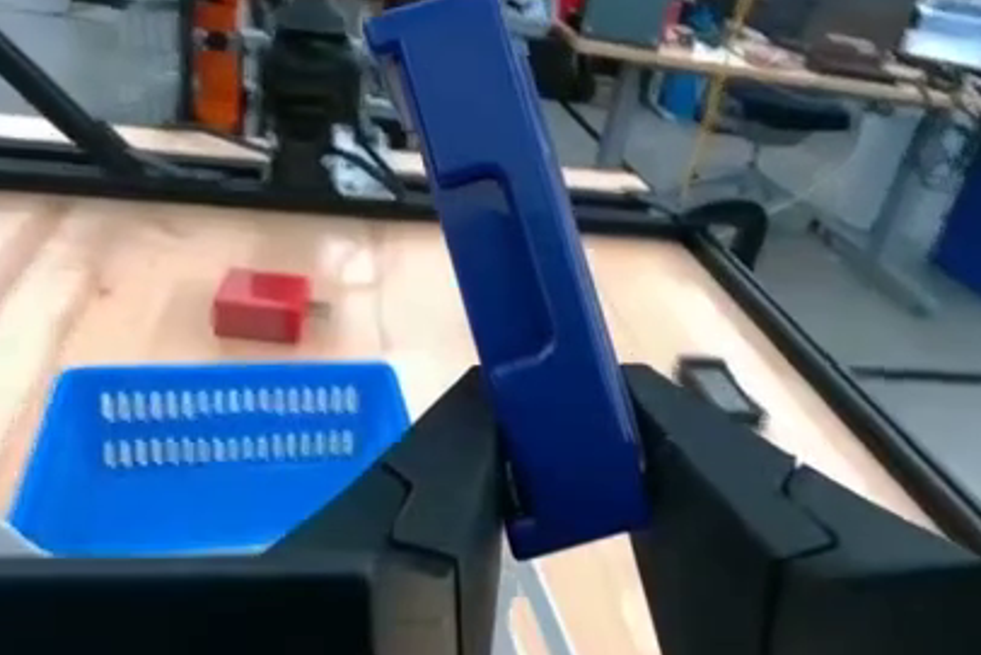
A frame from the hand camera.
Jaw opening for the red block near (x=262, y=298)?
1) 5.5 cm
2) 3.9 cm
Answer: 1
Tell me the distance from the viewpoint to the red block near (x=262, y=298).
1) 47.7 cm
2) 97.8 cm
3) 68.3 cm
Answer: 1
